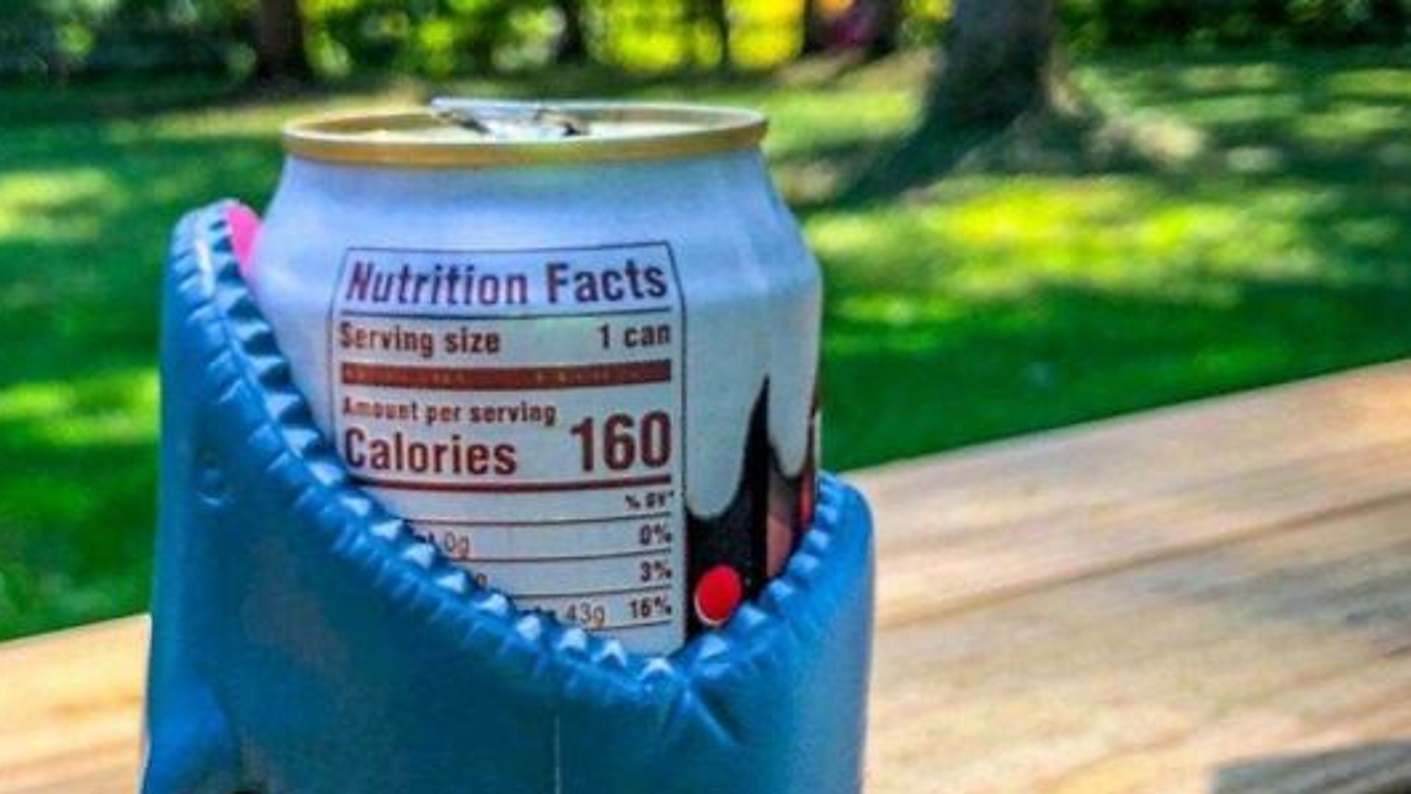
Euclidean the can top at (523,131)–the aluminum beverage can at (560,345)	4 cm.
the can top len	5 cm.
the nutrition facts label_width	4 cm.
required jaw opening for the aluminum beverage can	7 cm.
